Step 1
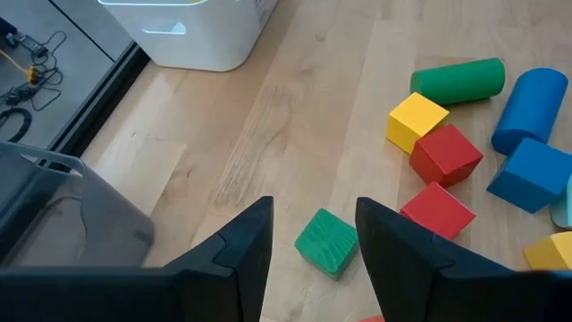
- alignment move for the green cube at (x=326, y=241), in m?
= 0.012 right, 0.047 down
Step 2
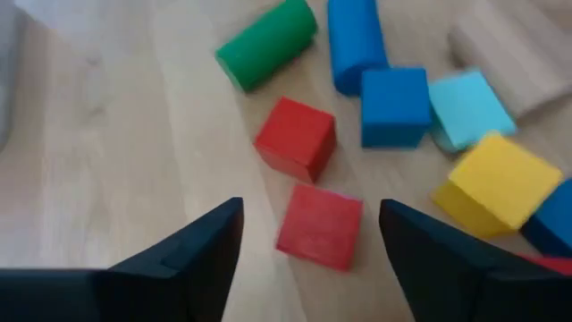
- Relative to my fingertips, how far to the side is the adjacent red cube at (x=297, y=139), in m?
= 0.006 left
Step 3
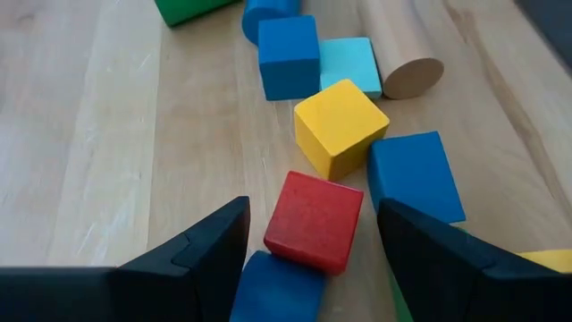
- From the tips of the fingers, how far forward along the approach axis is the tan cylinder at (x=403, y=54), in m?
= 0.051
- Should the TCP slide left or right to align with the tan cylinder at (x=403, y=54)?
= right
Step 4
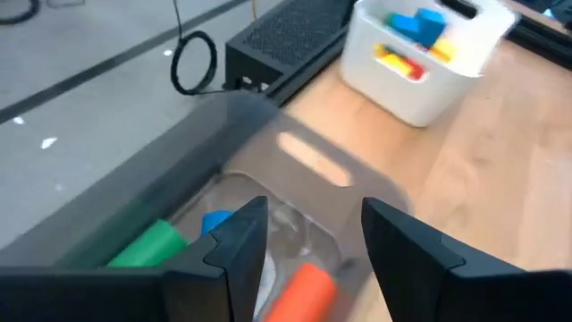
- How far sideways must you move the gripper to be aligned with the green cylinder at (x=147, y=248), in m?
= 0.094 left
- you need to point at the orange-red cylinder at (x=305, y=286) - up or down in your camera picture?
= down
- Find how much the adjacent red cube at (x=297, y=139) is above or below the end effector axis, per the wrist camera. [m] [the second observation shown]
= 0.020 up
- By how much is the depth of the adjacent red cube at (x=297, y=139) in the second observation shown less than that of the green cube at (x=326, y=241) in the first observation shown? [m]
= 0.037
